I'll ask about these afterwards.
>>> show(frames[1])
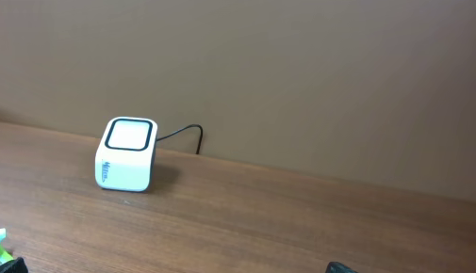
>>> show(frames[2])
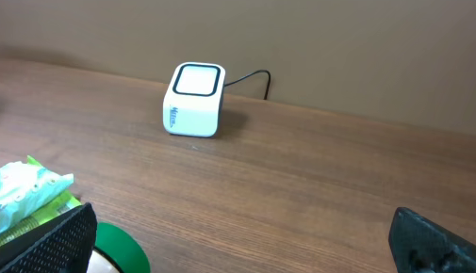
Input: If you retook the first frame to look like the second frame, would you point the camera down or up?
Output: down
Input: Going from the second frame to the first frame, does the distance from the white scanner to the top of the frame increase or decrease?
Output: increase
